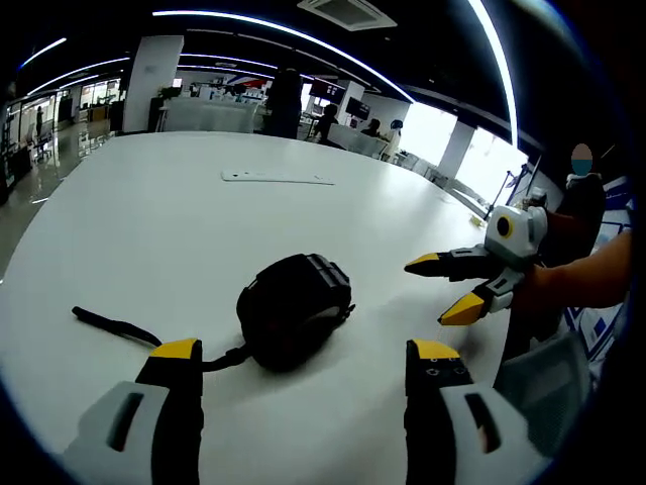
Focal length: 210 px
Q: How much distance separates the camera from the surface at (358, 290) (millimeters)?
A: 260 millimeters, roughly.
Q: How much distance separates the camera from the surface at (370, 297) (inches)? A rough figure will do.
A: Close to 10 inches.
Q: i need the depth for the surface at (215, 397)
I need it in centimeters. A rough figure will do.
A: I'd say 12 centimeters.
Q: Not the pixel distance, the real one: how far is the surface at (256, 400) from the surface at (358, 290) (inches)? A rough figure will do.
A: About 7 inches apart.
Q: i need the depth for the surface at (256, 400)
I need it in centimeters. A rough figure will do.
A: I'd say 13 centimeters.
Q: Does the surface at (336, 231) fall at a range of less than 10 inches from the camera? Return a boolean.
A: False
